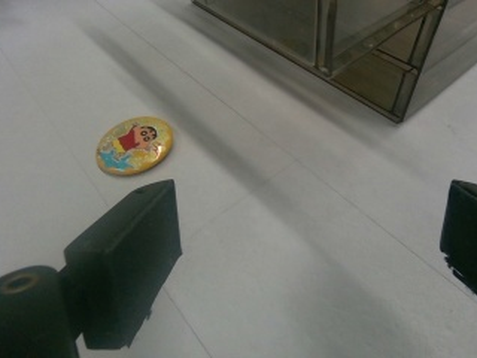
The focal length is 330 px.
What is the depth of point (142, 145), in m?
0.181
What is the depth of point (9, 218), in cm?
16.1
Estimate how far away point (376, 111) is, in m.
0.205
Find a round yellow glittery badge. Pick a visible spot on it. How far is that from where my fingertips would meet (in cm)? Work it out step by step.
Where the fingertips would meet: pixel (306, 197), depth ≈ 11.2 cm
Round yellow glittery badge: pixel (136, 145), depth ≈ 18.2 cm
Forward = object depth - fingertip depth = 18.2 - 11.2 = 7.0 cm
Right of the fingertips ≈ -9.0 cm
Down from the fingertips ≈ -2.5 cm
Total distance = sqrt(forward^2 + right^2 + down^2) = sqrt(7.0^2 + (-9.0)^2 + (-2.5)^2) = 11.7 cm
